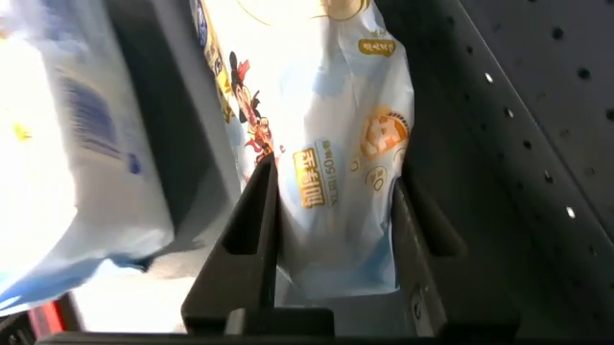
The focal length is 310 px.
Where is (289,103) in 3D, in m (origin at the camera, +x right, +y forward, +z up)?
(-0.005, 0.104, 0.022)

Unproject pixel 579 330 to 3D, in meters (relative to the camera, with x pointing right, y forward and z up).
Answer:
(0.199, 0.226, -0.116)

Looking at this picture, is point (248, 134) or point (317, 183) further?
point (248, 134)

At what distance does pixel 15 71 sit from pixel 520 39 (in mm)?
244

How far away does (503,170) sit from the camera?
0.232 meters

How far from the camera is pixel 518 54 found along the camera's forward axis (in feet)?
0.631

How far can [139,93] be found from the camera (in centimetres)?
20.5

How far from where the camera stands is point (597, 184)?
18.2 centimetres

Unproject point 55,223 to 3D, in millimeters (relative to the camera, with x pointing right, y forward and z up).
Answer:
(-73, 91, -16)

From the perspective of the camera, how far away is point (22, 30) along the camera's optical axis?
10.5 cm

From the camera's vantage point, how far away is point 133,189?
13.3cm

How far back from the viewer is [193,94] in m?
0.208

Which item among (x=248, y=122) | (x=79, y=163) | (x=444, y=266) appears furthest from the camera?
(x=248, y=122)

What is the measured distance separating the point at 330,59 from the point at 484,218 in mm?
201

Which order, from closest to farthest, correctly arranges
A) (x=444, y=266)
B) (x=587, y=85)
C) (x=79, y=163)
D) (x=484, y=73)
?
(x=444, y=266) < (x=79, y=163) < (x=587, y=85) < (x=484, y=73)

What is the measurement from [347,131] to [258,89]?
0.129 feet

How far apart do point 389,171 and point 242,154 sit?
7.0cm

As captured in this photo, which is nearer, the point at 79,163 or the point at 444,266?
the point at 444,266

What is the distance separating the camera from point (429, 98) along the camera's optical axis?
24.6 centimetres

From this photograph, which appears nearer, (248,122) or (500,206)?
(248,122)

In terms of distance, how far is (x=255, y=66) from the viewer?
116 mm

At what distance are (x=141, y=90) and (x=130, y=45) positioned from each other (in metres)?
0.034

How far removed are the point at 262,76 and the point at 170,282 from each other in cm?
14.1
